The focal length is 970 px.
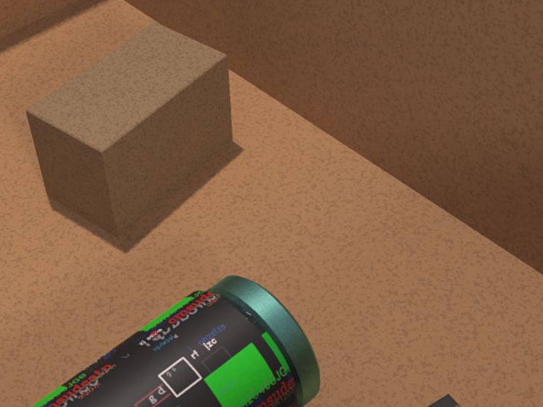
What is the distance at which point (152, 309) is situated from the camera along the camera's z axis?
0.530 metres

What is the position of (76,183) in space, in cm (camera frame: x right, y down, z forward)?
(-11.2, -1.1, 55.8)

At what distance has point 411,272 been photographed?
0.545 m

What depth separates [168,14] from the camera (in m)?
0.702

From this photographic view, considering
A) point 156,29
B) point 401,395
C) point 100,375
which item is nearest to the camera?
point 100,375

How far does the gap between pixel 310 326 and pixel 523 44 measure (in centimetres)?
18.2

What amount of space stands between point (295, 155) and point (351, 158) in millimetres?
35

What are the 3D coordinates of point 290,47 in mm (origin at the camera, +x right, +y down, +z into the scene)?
(12, -98, 611)

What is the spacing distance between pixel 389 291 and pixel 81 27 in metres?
0.326

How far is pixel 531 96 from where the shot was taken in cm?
48.0

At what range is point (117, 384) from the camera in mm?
404

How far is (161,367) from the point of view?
1.344 feet

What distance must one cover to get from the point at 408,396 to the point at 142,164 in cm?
19.7

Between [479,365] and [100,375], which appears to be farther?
[479,365]

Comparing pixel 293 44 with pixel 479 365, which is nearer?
pixel 479 365

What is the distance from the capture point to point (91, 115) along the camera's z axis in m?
0.539

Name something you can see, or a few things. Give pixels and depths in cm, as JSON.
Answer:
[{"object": "box", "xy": [133, 126], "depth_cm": 53.3}, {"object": "jar", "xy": [195, 368], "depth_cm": 41.1}]

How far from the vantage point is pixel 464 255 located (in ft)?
1.815
